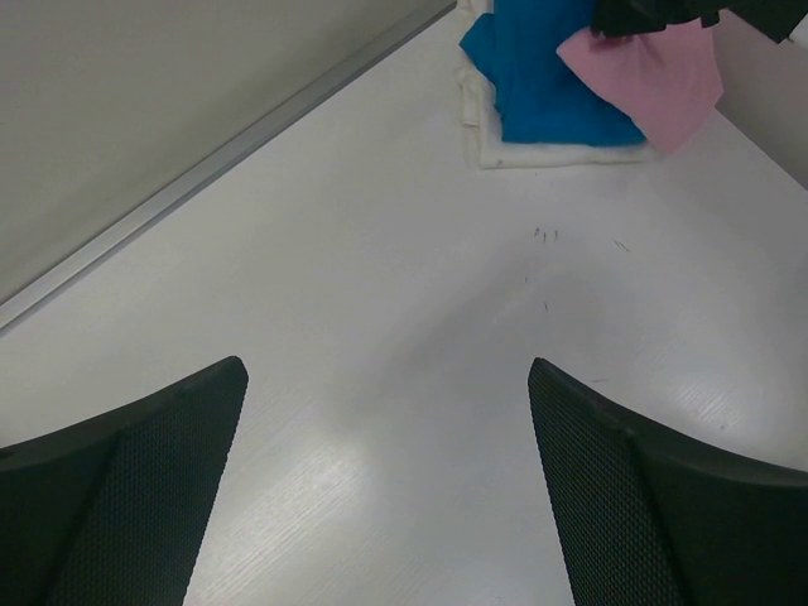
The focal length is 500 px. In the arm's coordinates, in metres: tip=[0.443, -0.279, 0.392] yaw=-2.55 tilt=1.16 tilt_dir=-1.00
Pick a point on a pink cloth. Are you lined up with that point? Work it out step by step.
Pink cloth: at (660, 76)
Spot straight below the gripper: (379, 422)
Offset right in the image ~ 0.252 m
Offset up in the image ~ 0.304 m
Image right, in the arm's axes = (cos(yaw), sin(yaw)) = (cos(-2.55), sin(-2.55)) = (-0.830, -0.558)
Image up, in the arm's axes = (-sin(yaw), cos(yaw)) = (0.558, -0.830)
Move = offset right * image right + offset up * image up = 0.252 * (-0.830, -0.558) + 0.304 * (0.558, -0.830) = (-0.040, -0.393) m
Goal = tip + move = (0.443, -0.279) + (-0.040, -0.393) = (0.403, -0.672) m
Distance to move = sqrt((-0.040)**2 + (-0.393)**2) = 0.395 m
Lined up (within 0.02 m)? 0.395 >= 0.02, so no
